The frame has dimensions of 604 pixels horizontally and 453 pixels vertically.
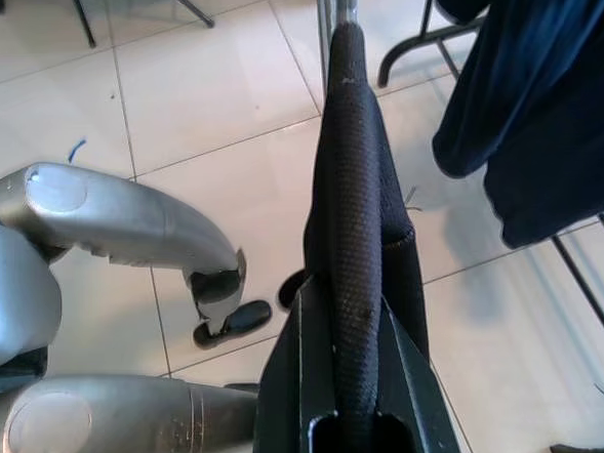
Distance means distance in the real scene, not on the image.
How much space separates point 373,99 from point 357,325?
0.050m

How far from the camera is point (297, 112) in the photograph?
1.039 metres

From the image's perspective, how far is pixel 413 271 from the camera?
0.107m

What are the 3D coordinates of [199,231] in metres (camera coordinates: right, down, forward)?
(-0.127, 0.005, 0.512)

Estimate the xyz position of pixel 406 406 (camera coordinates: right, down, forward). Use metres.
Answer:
(0.016, 0.027, 0.063)

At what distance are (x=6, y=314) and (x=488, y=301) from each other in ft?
2.744

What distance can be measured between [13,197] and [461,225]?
849mm

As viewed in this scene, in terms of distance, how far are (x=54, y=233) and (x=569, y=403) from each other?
891mm

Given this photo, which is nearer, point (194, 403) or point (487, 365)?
point (194, 403)

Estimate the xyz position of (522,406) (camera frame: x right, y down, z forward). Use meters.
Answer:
(0.418, 0.341, 0.779)

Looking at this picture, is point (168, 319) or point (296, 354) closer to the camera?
point (296, 354)

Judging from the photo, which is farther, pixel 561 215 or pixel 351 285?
pixel 561 215

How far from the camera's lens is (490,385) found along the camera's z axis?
0.797 m

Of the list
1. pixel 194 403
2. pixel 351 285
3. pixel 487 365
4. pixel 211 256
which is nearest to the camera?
pixel 351 285

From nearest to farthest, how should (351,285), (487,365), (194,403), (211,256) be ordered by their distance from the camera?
(351,285) < (194,403) < (211,256) < (487,365)

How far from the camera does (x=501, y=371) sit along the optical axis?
80.7cm

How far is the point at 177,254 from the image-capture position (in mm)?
499

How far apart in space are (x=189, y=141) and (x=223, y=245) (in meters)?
0.556

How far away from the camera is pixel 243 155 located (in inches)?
39.42

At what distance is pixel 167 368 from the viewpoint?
823 mm

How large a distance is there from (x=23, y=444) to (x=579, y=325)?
3.026 feet

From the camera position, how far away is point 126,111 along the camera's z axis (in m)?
1.103

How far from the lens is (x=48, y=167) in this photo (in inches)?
15.41
